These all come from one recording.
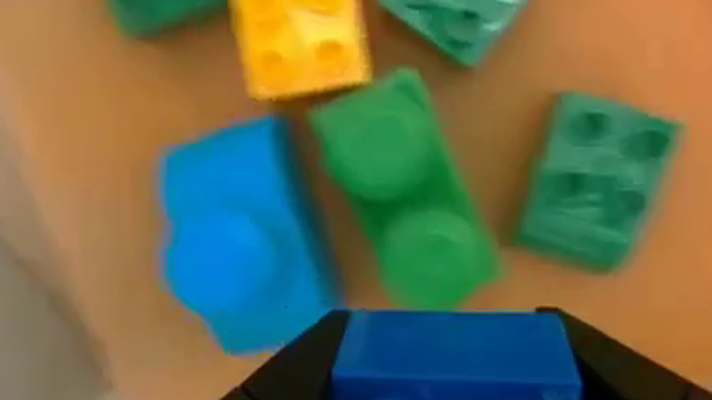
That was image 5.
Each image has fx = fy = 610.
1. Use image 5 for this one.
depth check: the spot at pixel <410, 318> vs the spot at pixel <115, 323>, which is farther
The spot at pixel <115, 323>, I'd say.
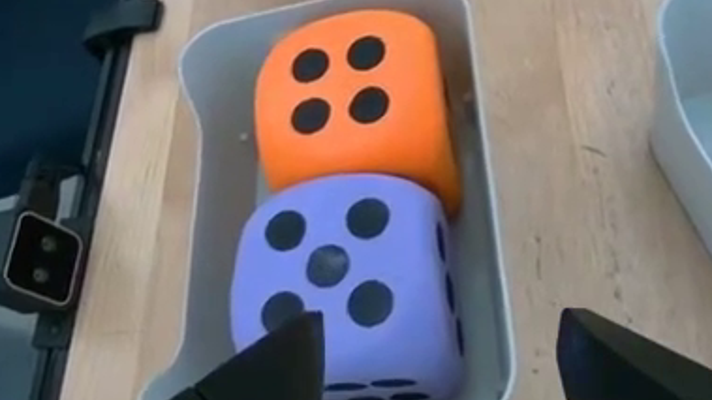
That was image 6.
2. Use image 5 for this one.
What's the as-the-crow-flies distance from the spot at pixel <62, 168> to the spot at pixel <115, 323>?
I get 5.2 cm.
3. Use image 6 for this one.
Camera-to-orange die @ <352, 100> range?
It's about 24.6 cm away.
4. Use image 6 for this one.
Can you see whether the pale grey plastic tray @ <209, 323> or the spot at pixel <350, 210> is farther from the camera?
The pale grey plastic tray @ <209, 323> is further away.
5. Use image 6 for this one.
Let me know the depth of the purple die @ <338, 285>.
About 21.3 cm.
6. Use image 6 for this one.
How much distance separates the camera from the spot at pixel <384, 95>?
The camera is 24.6 cm from the spot at pixel <384, 95>.
